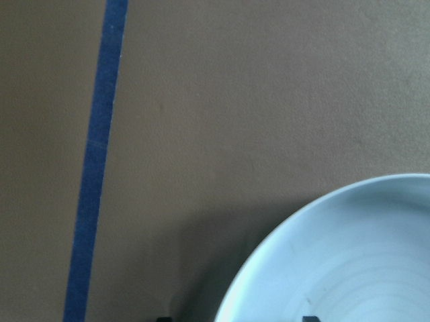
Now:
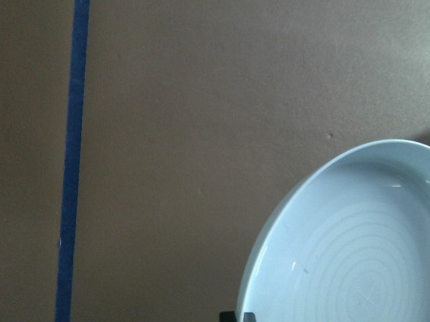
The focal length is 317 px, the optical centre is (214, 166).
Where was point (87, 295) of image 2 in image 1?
out of view
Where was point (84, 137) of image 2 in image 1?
[103, 222]
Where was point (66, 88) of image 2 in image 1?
[83, 150]
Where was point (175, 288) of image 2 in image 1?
out of view
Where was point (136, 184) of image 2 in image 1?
[173, 297]
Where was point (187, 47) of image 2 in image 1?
[268, 89]
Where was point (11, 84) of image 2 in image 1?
[7, 144]
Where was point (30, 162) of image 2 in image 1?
[25, 256]
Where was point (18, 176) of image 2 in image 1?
[8, 275]
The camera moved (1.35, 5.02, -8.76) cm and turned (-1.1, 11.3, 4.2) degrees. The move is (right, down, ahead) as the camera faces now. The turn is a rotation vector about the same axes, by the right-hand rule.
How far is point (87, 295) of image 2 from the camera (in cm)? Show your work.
Match in image 1: out of view, so can't triangulate
Estimated depth ~ 23.2 cm
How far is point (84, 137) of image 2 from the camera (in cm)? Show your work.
Match in image 1: (103, 222)
Lens distortion: small
Without the rotation = (103, 222) rotated by (1.1, -11.3, -4.2) degrees = (32, 232)
Disparity in y = 232 - 137 = 95 px
Pixels from centre = 232 - 166 = 66 px
Depth = (focal length * move down - pixels from centre * move ahead) / disparity = (317 * 5.02 - 66 * (-8.76)) / 95 = (1591.34 - (-578.16)) / 95 = 2169.5 / 95 = 22.8 cm
